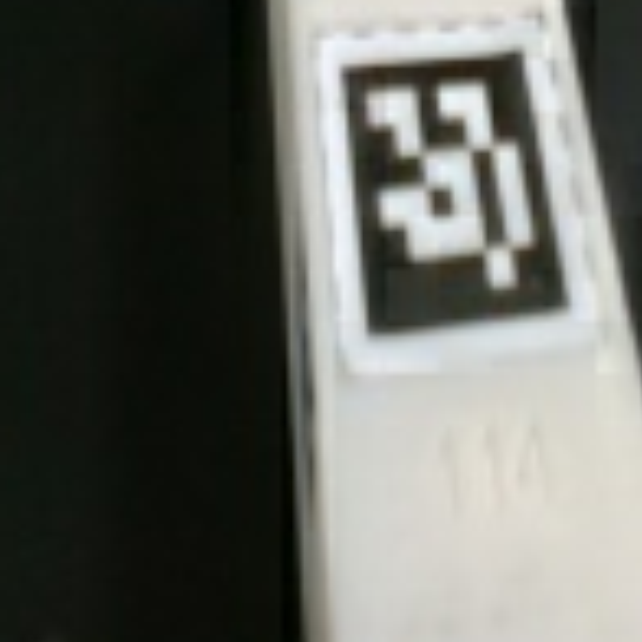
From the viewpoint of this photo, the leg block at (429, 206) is 10 centimeters away.
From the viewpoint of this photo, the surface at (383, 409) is 9 centimeters away.
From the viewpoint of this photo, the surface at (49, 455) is 13 centimeters away.
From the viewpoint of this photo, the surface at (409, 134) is 10 centimeters away.
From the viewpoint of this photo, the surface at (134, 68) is 15 centimeters away.
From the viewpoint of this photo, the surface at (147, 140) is 15 centimeters away.
